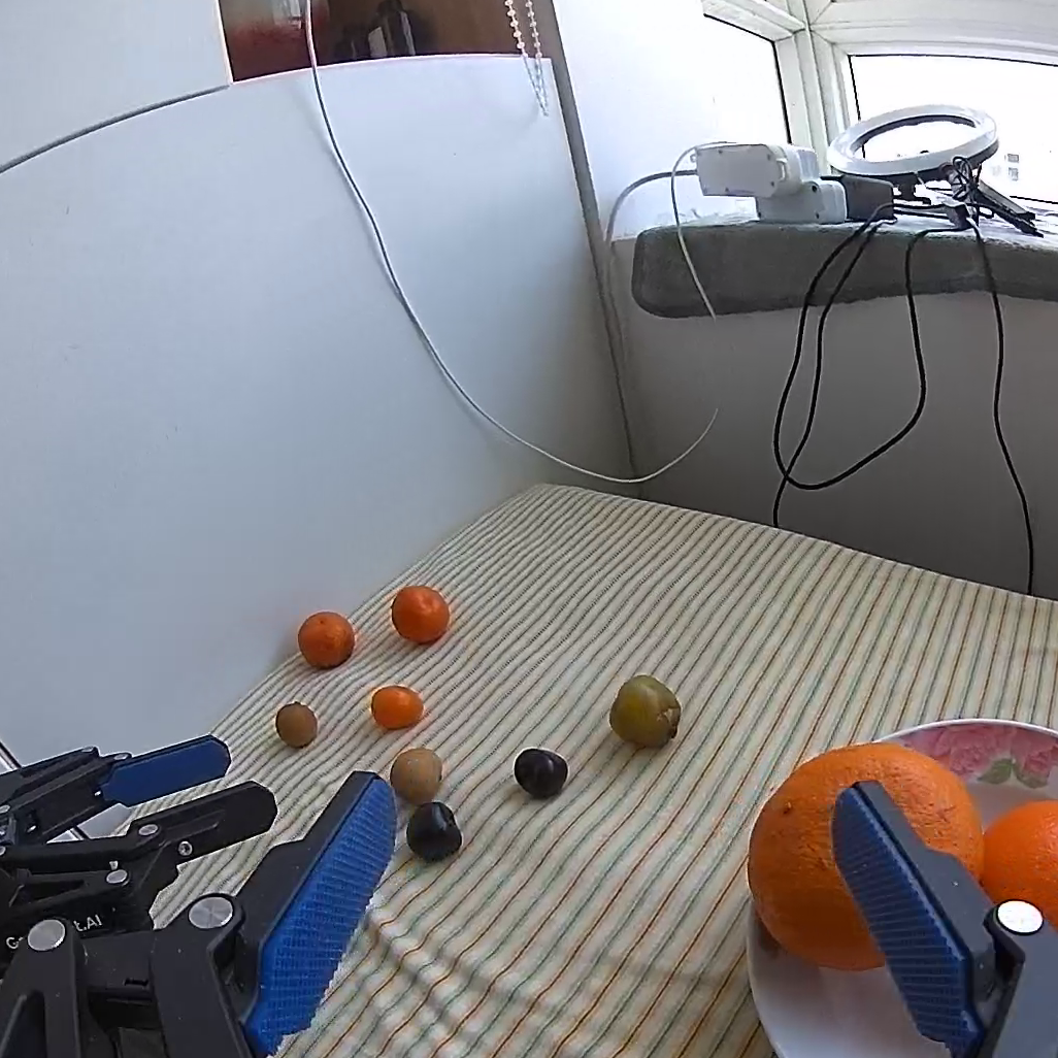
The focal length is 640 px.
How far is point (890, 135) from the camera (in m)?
0.669
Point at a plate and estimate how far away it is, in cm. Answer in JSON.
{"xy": [848, 1039], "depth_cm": 15.8}
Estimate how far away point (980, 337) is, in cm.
37.1
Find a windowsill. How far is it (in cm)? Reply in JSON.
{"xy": [756, 267], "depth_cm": 45.7}
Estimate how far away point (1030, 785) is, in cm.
21.4
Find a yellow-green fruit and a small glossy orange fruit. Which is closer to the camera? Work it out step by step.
Yellow-green fruit: at (647, 709), depth ≈ 29.1 cm
Small glossy orange fruit: at (418, 607), depth ≈ 38.7 cm
Compare the depths: 29.1 < 38.7
Closer: yellow-green fruit
